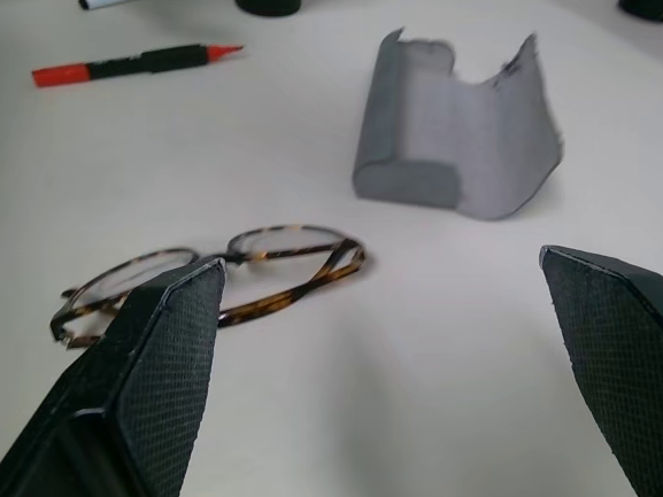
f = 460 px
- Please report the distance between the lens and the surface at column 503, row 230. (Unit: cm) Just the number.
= 24.0
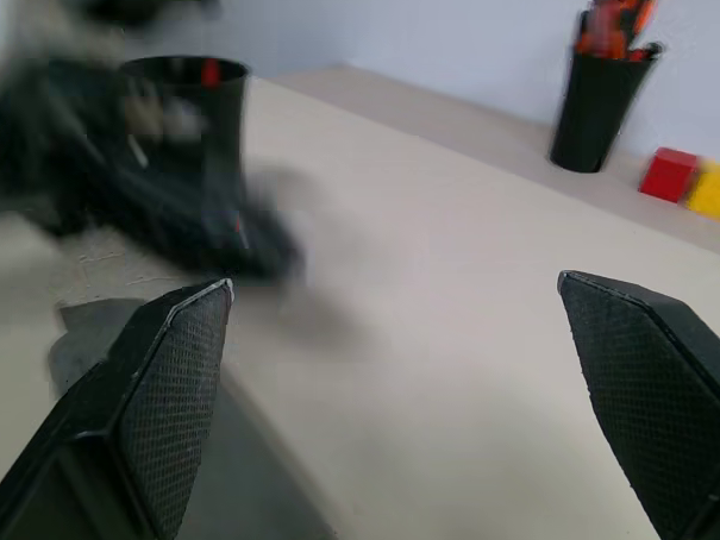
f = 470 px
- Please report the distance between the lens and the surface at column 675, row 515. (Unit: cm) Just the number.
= 6.6
